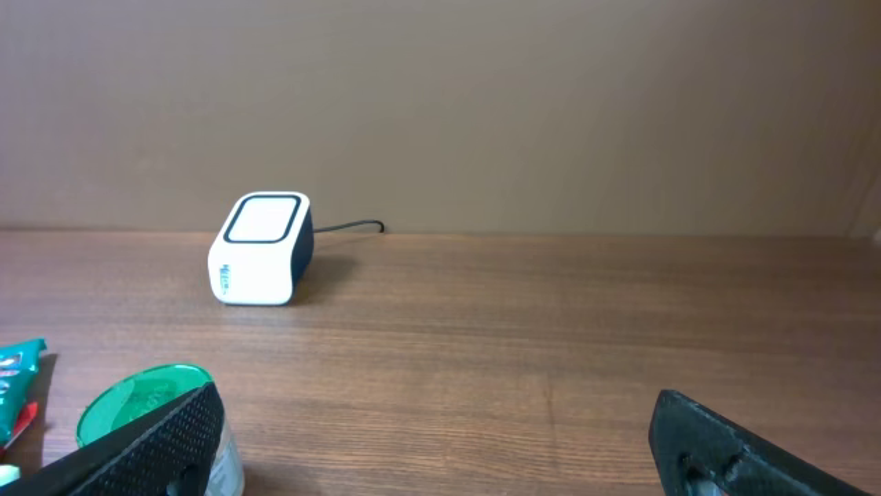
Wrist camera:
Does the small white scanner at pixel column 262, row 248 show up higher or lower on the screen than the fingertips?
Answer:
higher
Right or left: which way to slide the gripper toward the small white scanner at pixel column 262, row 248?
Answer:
left
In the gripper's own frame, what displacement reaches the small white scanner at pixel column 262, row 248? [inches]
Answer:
left by 7.2 in, down by 4.9 in, forward by 13.7 in
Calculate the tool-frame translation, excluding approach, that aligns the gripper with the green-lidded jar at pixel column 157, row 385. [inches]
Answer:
left by 6.2 in, down by 4.1 in
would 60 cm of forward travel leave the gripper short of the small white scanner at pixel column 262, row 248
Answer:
nope
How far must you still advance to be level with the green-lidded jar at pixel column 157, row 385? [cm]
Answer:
12.2 cm
